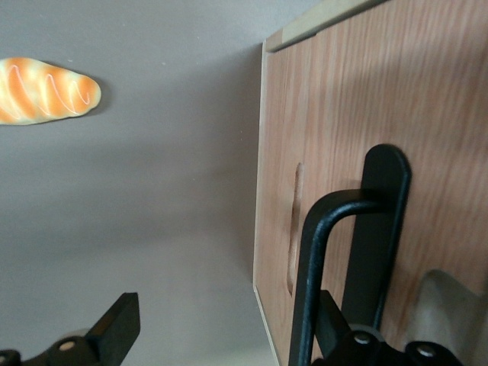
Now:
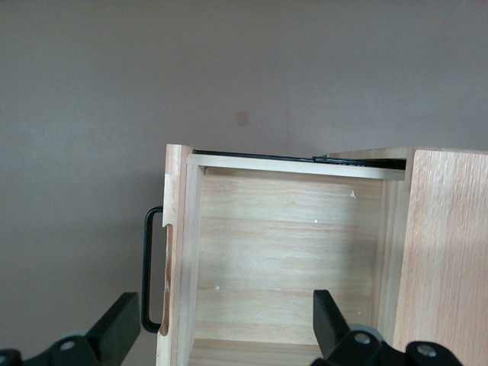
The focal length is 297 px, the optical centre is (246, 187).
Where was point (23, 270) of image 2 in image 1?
out of view
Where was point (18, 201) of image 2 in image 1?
out of view
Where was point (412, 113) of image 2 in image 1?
out of view
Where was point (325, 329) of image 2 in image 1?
on the gripper
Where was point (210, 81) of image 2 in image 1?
out of view
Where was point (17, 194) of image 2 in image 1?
out of view
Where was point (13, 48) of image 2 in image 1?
out of view
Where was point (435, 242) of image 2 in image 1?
out of view
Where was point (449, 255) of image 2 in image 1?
out of view
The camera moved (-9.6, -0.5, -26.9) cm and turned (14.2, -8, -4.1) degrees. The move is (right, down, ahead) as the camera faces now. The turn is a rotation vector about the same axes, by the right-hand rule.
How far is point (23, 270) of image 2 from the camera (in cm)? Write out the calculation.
Same point in image 1: out of view, so can't triangulate
Depth by eye ≈ 64.2 cm
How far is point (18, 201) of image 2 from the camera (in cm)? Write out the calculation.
Same point in image 1: out of view, so can't triangulate
Depth by eye ≈ 62.9 cm
